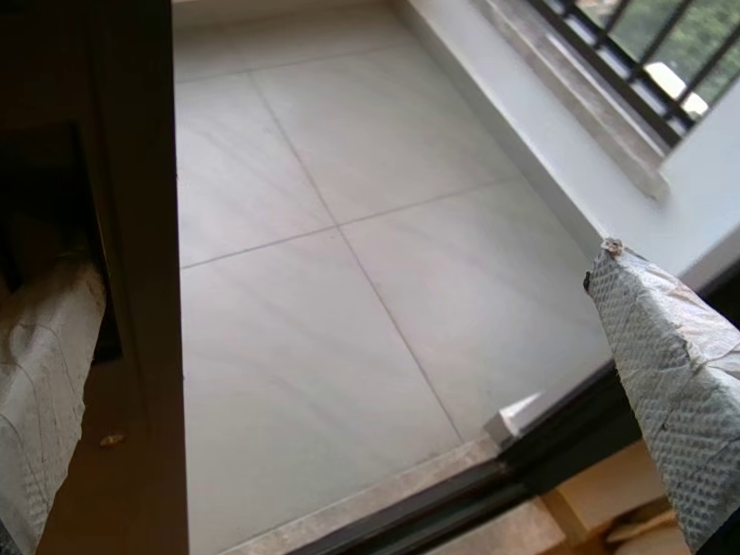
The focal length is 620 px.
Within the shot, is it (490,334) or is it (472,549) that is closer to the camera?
(472,549)

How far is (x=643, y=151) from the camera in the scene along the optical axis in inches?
57.93

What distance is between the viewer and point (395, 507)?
1146 mm

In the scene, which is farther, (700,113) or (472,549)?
(700,113)

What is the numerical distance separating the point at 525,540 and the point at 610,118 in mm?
968

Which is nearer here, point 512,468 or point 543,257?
point 512,468

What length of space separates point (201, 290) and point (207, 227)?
17.4 centimetres

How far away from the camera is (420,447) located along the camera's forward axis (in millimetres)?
1250

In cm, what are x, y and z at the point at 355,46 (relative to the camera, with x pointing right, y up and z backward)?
(-5.0, 70.0, -190.7)

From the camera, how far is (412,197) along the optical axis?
162.5 cm

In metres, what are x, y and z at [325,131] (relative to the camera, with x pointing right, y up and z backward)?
(-0.126, 0.391, -1.679)

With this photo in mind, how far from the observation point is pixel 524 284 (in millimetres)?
1555

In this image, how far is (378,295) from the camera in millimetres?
1427

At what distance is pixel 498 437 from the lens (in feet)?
4.143

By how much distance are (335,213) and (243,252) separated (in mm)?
262

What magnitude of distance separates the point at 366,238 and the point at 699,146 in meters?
0.720

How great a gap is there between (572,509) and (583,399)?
11.01 inches

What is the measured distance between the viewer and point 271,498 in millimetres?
1118

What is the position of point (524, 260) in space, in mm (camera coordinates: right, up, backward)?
(381, 39, -1598)

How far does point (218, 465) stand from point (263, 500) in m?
0.107

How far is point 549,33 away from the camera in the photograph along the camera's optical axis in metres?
1.647
